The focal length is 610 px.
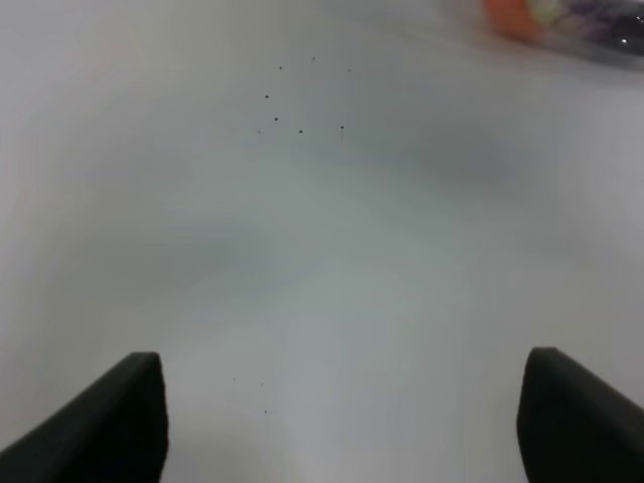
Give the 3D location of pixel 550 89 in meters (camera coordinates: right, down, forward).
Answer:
(0.198, -0.138, 0.544)

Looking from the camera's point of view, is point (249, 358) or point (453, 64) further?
point (453, 64)

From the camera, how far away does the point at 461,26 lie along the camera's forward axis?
588 millimetres

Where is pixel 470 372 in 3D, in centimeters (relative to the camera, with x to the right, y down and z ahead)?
(9.0, 8.0, 38.7)

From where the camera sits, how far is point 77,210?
45.7 centimetres

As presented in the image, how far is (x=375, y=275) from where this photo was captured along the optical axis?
430 millimetres

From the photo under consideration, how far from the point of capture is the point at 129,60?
552 mm

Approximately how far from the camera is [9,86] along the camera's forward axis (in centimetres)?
53.1

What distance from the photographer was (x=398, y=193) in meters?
0.47

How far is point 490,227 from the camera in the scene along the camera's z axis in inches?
17.96

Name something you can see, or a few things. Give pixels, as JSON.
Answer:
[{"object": "bag", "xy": [548, 20]}]

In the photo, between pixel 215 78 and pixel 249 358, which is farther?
pixel 215 78

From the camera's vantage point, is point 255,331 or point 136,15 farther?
point 136,15

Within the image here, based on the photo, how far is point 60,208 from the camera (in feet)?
1.50

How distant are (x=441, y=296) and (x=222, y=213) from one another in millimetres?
172

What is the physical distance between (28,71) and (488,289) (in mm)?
433

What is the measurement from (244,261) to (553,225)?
0.759ft

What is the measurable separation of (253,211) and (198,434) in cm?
17.0
